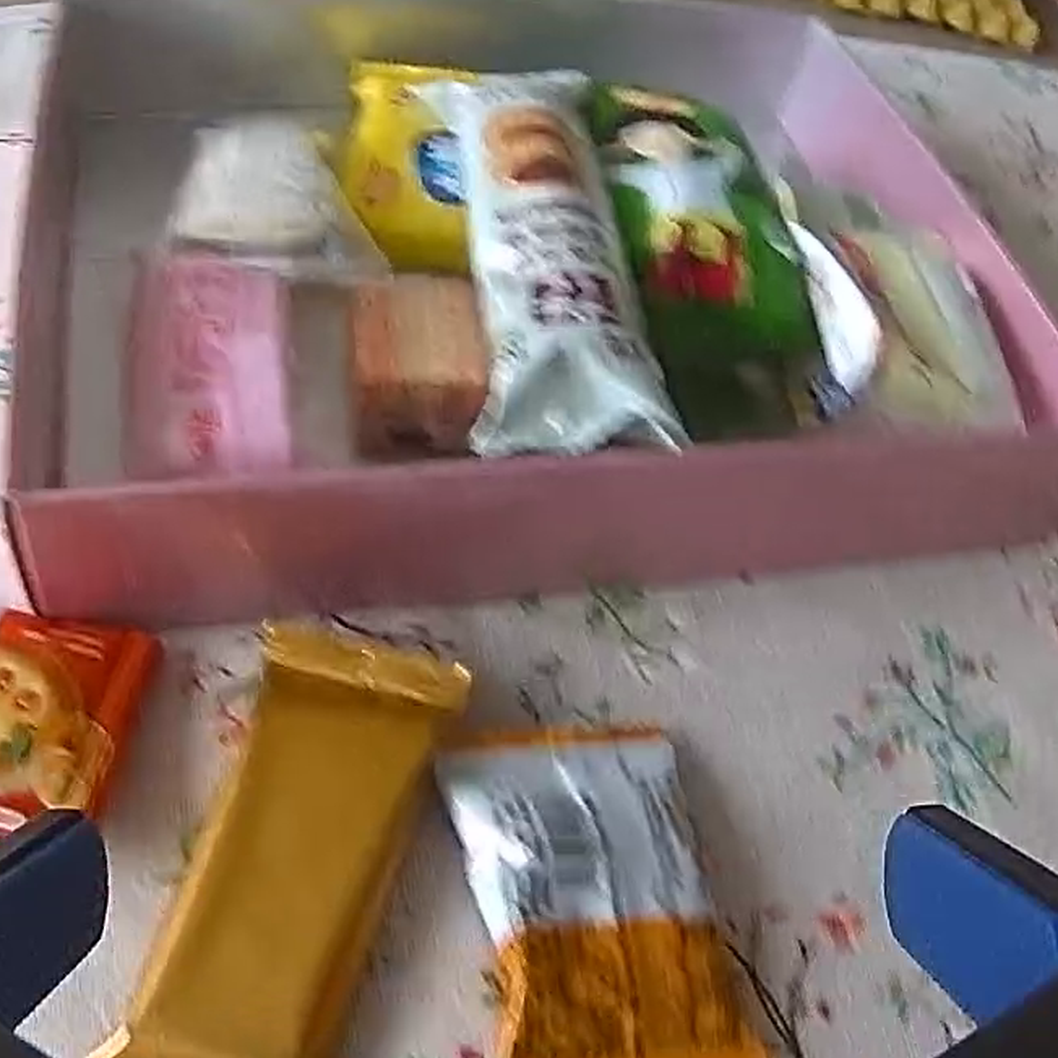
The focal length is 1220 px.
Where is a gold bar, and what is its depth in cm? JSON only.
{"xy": [288, 872], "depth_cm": 16.6}
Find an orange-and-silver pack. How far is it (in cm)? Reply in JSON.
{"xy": [604, 912], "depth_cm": 16.9}
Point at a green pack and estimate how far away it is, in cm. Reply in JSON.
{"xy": [701, 255], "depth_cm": 22.6}
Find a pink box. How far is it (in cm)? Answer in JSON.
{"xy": [555, 531], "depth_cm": 19.7}
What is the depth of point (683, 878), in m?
0.176
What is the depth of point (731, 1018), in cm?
16.7
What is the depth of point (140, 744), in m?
0.183
